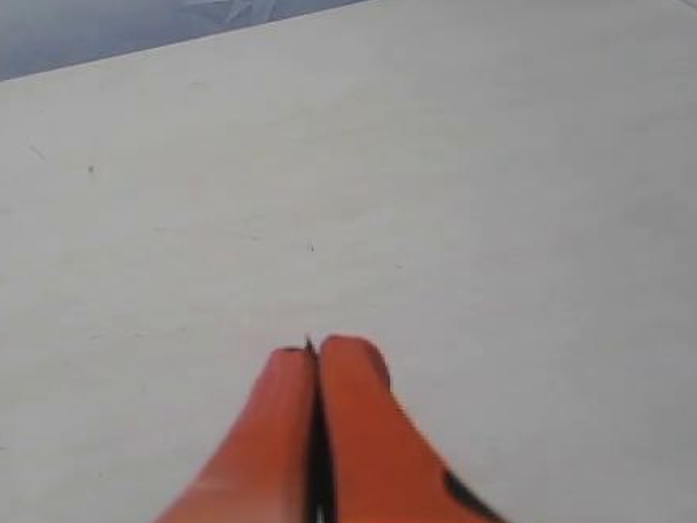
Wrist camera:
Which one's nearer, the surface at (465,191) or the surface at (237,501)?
the surface at (237,501)

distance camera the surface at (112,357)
~15.1 inches

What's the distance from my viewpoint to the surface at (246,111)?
~21.7 inches

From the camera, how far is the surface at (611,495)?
~11.7 inches

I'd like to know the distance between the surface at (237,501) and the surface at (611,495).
~9.9 inches

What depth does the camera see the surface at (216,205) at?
~18.4 inches

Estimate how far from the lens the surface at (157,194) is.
~19.1 inches

